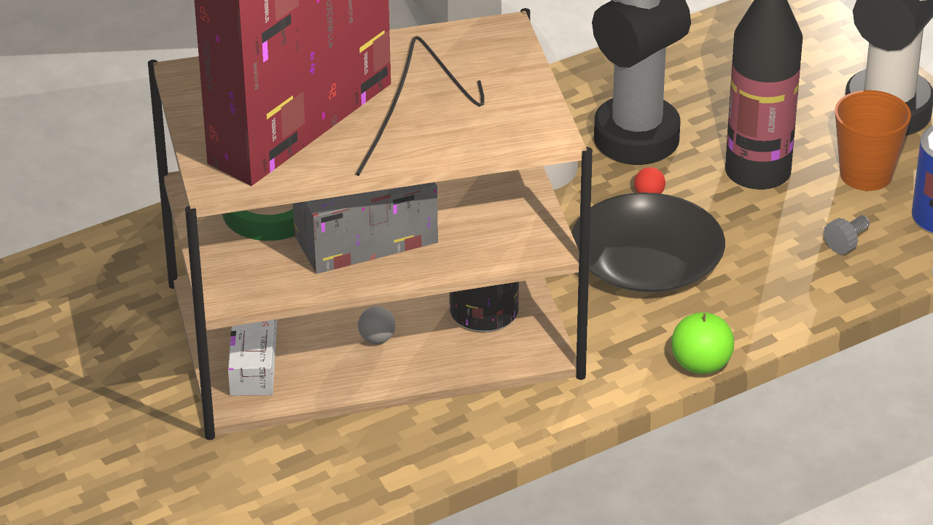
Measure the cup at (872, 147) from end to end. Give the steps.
Real size ≈ 11.4 cm
Endpoints: (872, 90), (872, 190)
Apparent size = 190 - 90 = 100 px
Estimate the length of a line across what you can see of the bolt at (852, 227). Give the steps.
Real size ≈ 5.3 cm
Endpoints: (828, 244), (867, 218)
Apparent size = sqrt((867 - 828)^2 + (244 - 218)^2) = 47 px
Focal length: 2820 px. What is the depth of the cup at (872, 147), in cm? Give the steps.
Distance from the camera = focal length * real size / apparent size = 2820 * 11.4 / 100 = 321.5 cm
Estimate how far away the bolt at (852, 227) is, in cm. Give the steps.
Distance from the camera = focal length * real size / apparent size = 2820 * 5.3 / 47 = 318.0 cm
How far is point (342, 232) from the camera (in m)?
2.835
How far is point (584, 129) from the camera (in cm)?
330.0
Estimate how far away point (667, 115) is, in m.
3.262
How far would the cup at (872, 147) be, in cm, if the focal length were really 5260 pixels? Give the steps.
Distance from the camera = focal length * real size / apparent size = 5260 * 11.4 / 100 = 599.6 cm
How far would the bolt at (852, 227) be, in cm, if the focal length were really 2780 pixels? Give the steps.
Distance from the camera = focal length * real size / apparent size = 2780 * 5.3 / 47 = 313.5 cm
